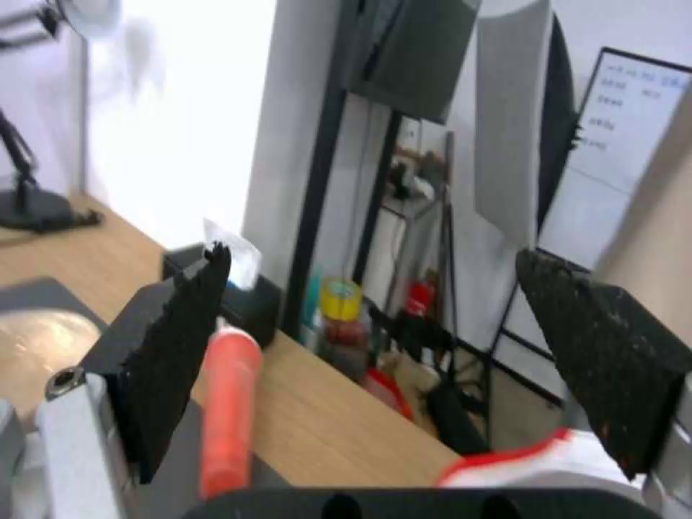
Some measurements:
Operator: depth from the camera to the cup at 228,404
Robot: Seen from the camera, the cup at 228,404 lies at a depth of 48.9 cm.
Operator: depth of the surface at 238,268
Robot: Seen from the camera, the surface at 238,268 lies at a depth of 63.8 cm.
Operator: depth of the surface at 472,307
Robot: Seen from the camera, the surface at 472,307 lies at a depth of 257.8 cm.
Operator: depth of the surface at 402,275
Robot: Seen from the camera, the surface at 402,275 lies at a depth of 201.5 cm.
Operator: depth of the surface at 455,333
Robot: Seen from the camera, the surface at 455,333 lies at a depth of 261.2 cm.
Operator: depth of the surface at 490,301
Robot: Seen from the camera, the surface at 490,301 lies at a depth of 251.2 cm.
